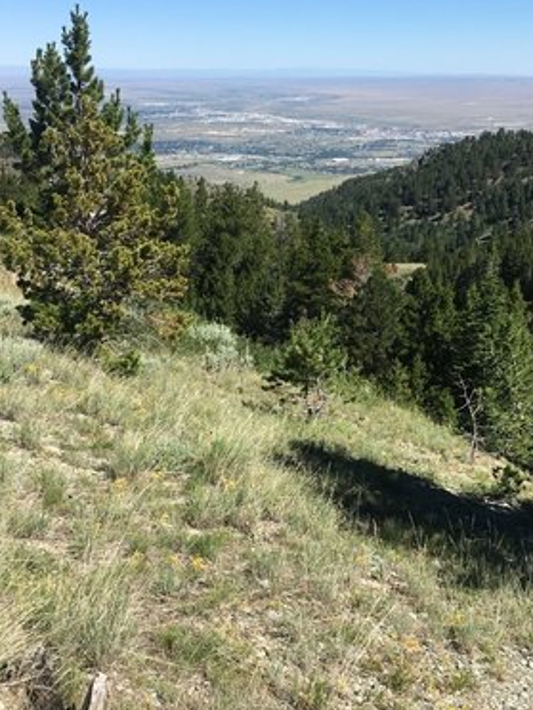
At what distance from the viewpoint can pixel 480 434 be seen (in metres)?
28.1

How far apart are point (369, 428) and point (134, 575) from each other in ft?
45.7

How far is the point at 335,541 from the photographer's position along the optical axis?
22.4ft

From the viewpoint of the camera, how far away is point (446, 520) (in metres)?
9.20

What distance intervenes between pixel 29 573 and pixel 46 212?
11.3 metres

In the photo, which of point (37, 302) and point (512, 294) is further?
point (512, 294)

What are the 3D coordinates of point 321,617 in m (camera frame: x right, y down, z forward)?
(0.42, 1.98, 5.37)

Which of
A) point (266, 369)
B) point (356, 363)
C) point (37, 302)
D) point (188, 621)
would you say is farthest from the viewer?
point (356, 363)

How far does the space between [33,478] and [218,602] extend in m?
2.24

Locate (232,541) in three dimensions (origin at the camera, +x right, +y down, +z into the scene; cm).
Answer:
(-30, 163, 630)

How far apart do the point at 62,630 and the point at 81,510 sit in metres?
2.05

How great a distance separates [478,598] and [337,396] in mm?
15171

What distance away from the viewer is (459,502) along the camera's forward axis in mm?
11121

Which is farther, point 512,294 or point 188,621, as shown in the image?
point 512,294

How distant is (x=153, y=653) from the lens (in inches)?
176

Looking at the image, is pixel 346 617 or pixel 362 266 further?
pixel 362 266

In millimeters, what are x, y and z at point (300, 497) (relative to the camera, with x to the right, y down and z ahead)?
(368, 1511, 7616)

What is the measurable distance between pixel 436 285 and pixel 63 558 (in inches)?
2212

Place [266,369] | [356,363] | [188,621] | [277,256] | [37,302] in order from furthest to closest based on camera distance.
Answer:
[277,256] > [356,363] > [266,369] > [37,302] > [188,621]

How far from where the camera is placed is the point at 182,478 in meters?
7.47

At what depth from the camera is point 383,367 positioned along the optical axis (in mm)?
49491

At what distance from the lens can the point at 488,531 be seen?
30.0 feet

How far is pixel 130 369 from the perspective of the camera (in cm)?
1211
